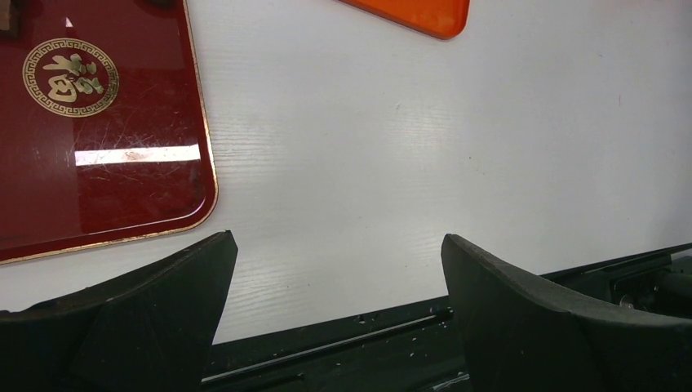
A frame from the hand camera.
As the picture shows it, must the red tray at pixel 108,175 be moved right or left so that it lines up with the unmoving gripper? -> Right
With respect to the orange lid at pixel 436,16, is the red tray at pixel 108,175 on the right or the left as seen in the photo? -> Left
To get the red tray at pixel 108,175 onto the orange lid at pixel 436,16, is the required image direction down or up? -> Up
